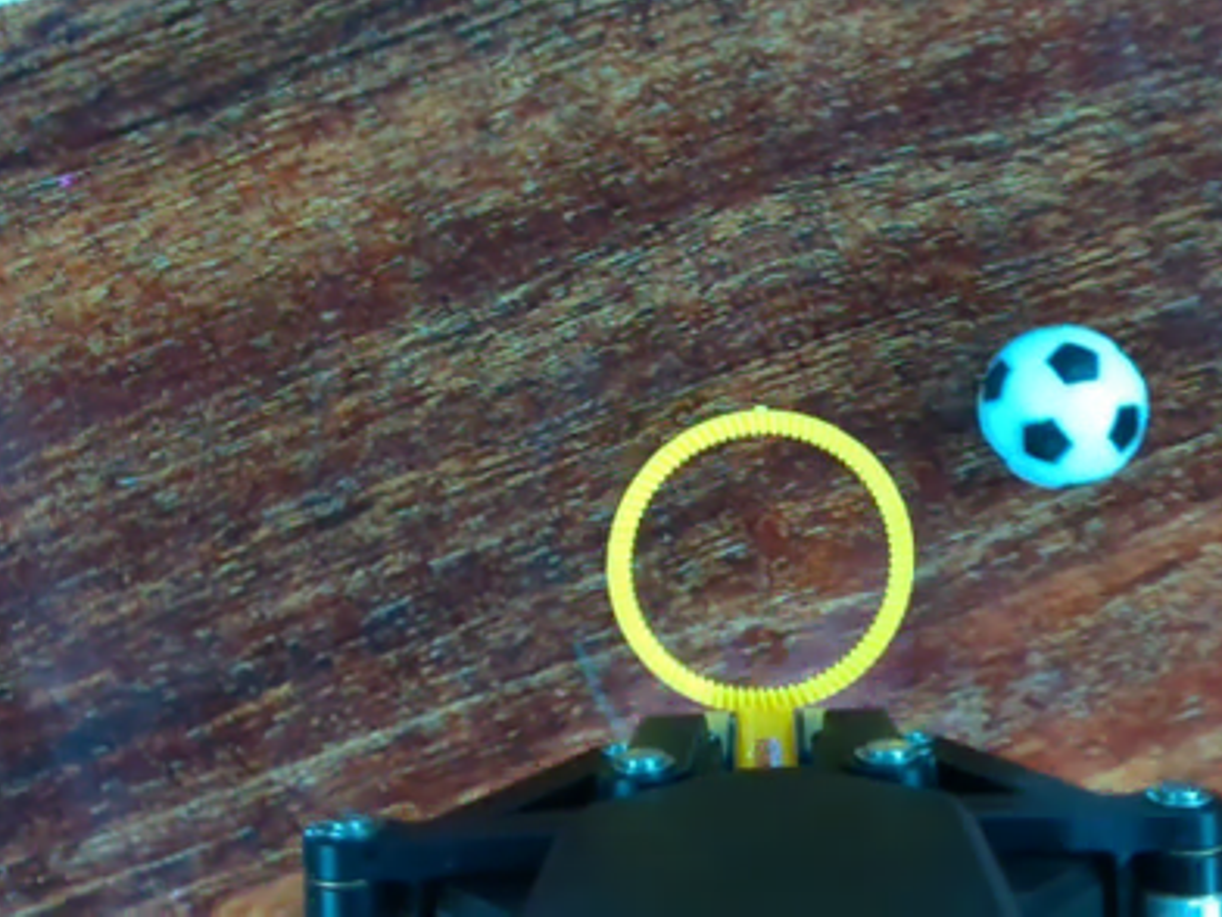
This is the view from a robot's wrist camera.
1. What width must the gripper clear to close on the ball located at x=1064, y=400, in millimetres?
My estimate is 36 mm.
